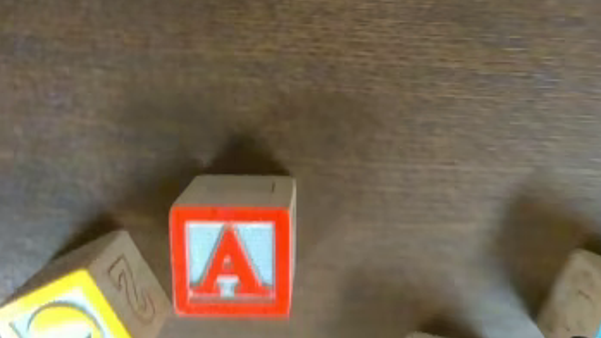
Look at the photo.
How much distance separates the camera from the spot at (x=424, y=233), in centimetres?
17.2
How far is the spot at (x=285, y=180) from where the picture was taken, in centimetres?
16.4
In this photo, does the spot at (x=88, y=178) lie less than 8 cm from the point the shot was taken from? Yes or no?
no
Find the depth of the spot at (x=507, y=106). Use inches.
6.3
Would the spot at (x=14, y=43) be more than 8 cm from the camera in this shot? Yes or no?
yes
